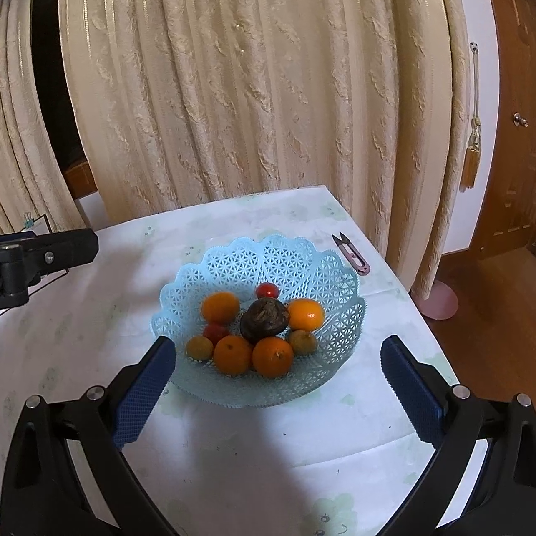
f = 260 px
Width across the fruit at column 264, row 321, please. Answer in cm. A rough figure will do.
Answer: 4 cm
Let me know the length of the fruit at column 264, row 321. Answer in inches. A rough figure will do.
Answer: 2 in
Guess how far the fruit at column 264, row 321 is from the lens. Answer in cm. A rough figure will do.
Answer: 23 cm
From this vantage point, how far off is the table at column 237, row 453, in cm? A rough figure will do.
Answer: 18 cm
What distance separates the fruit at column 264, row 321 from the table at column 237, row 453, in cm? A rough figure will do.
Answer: 13 cm
